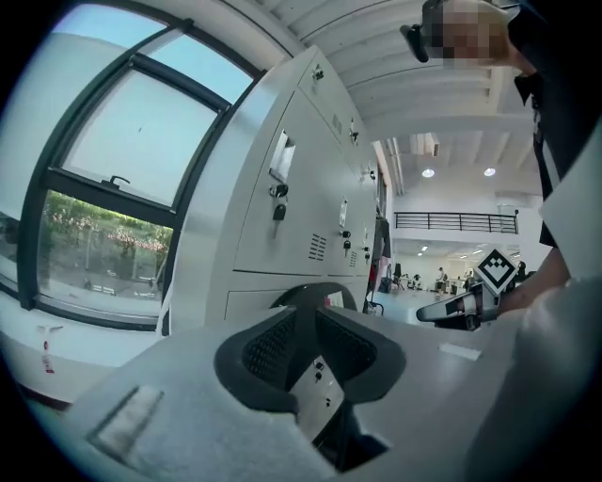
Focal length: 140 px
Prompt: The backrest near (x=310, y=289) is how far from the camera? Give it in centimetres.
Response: 29 centimetres

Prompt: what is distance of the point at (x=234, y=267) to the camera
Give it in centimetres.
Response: 18 centimetres

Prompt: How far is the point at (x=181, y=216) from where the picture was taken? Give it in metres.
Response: 0.64 metres

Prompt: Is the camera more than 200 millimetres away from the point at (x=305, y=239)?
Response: yes

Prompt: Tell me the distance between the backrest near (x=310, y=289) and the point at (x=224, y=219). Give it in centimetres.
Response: 22 centimetres

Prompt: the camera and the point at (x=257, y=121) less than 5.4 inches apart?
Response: no

